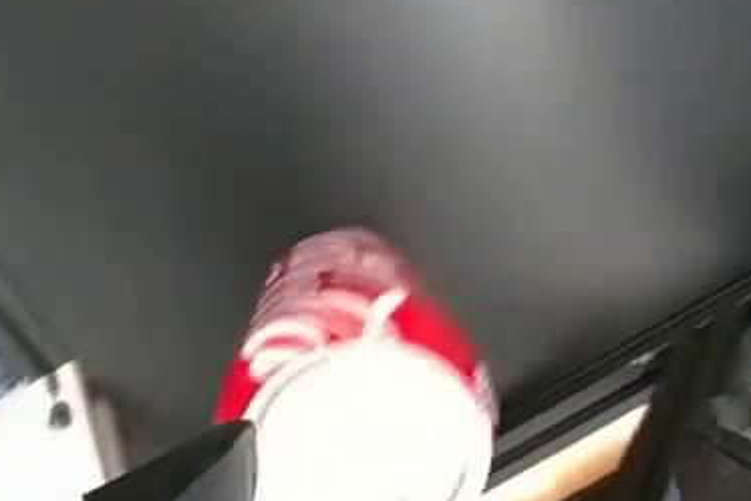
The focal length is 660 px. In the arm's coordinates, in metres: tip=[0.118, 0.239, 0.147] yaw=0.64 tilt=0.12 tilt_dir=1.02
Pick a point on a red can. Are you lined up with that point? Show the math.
Red can: at (357, 383)
Going straight down, the gripper lands at: (448, 401)
Offset right in the picture ~ -0.018 m
Offset up in the picture ~ 0.005 m
Picture right, in the arm's axes = (cos(yaw), sin(yaw)) = (cos(0.64), sin(0.64)) = (0.802, 0.597)
Picture up, in the arm's axes = (-sin(yaw), cos(yaw)) = (-0.597, 0.802)
Move = offset right * picture right + offset up * picture up = -0.018 * (0.802, 0.597) + 0.005 * (-0.597, 0.802) = (-0.017, -0.007) m
Target = tip + move = (0.118, 0.239) + (-0.017, -0.007) = (0.101, 0.232) m
Distance to move = sqrt((-0.017)**2 + (-0.007)**2) = 0.018 m
Lined up (within 0.02 m)? 0.018 < 0.02, so yes
